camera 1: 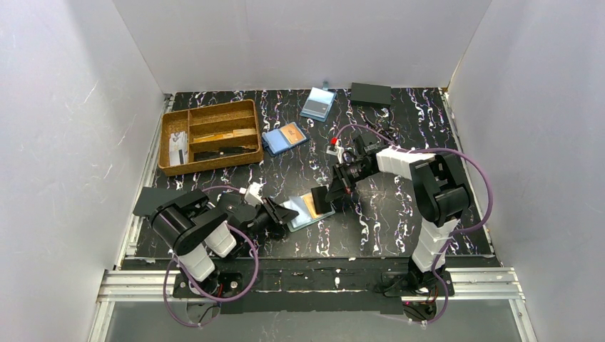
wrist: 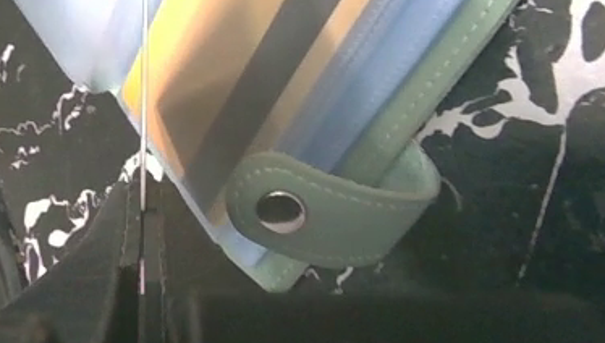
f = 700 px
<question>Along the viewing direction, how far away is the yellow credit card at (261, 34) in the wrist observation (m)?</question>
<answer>0.168</answer>
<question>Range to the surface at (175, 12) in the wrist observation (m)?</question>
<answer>0.187</answer>
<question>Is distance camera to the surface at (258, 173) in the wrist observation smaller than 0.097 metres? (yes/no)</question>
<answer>No</answer>
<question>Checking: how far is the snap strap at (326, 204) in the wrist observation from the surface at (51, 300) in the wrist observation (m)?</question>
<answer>0.068</answer>
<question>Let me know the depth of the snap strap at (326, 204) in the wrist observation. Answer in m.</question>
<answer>0.138</answer>
